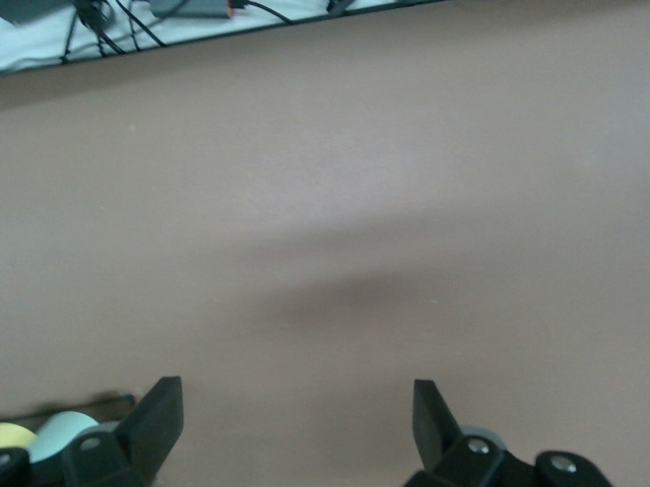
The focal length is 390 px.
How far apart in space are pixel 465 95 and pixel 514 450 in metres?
0.482

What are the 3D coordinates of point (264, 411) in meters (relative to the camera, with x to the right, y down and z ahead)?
(-0.087, 0.229, 0.537)

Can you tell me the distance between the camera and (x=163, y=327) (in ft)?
1.728

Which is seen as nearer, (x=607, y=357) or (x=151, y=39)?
(x=151, y=39)

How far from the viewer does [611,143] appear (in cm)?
49.2

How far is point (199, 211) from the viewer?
509 mm

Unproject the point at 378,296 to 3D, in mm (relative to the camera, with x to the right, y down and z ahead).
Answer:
(67, 68, 517)

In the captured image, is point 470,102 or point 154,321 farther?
point 154,321

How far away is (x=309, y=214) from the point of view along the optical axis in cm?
50.7

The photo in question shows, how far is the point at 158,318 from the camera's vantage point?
1.723 feet

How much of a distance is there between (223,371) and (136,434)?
1.451 ft

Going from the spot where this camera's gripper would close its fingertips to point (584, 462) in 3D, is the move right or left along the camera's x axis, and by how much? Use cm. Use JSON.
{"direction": "right", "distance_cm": 7.4}

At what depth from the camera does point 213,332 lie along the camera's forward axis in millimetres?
526

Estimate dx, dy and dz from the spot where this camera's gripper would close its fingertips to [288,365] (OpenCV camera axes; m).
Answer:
(-0.041, 0.103, 0.366)

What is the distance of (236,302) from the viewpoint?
52.2 centimetres

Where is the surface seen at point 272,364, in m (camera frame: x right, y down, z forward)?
(-0.074, 0.162, 0.530)

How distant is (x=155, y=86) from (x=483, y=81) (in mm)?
413

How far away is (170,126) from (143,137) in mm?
37

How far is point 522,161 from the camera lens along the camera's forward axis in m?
0.496

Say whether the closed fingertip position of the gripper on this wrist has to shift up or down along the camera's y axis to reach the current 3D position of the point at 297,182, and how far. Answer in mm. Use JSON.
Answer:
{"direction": "up", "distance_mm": 140}

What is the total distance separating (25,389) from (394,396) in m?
0.508

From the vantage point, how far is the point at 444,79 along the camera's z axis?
1.599ft

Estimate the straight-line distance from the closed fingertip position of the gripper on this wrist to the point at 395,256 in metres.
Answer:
0.364

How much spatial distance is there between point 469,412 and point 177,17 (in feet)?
2.098
